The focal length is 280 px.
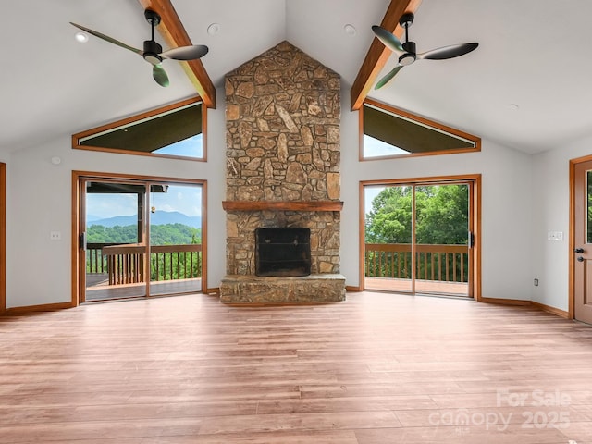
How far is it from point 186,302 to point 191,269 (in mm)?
1196

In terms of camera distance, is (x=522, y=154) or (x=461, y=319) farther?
(x=522, y=154)

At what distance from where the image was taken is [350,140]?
530 cm

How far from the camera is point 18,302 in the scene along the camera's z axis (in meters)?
4.14

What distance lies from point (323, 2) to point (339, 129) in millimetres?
1930

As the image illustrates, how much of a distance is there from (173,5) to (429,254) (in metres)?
5.50

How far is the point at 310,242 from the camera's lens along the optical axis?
5.02 metres

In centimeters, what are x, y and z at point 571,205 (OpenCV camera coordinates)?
(375, -22, 385)

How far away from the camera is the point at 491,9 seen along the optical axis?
2.57 m

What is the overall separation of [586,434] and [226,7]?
5174mm

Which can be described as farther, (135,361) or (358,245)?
(358,245)

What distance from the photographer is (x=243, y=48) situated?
4.63m

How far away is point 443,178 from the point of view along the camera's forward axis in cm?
486

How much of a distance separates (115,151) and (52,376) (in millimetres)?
3512

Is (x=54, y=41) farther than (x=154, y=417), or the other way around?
(x=54, y=41)

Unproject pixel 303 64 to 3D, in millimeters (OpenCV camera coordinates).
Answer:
(142, -2858, 5125)

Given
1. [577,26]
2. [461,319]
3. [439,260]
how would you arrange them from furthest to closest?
[439,260] > [461,319] > [577,26]

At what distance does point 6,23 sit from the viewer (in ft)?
7.93

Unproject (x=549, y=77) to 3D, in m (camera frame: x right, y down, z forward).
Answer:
(2.64, -1.51, 2.95)

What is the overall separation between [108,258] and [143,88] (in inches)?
118

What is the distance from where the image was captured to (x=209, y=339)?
3092mm

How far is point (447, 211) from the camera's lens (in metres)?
5.09

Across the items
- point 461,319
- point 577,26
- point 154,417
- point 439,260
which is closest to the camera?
point 154,417
